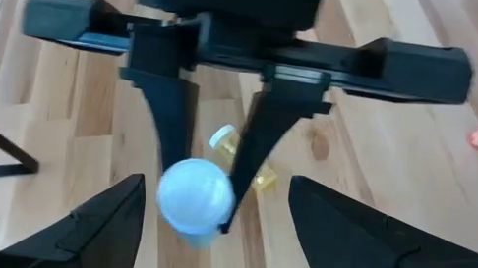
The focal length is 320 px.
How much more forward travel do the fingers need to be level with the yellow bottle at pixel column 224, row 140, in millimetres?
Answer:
168
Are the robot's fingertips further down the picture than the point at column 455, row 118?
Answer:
yes
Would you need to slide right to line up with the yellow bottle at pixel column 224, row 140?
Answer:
yes
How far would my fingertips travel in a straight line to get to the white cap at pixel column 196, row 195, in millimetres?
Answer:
10
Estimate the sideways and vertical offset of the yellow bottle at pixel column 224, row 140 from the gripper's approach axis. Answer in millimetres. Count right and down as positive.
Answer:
16, 46
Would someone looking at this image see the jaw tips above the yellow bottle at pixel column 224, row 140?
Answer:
no
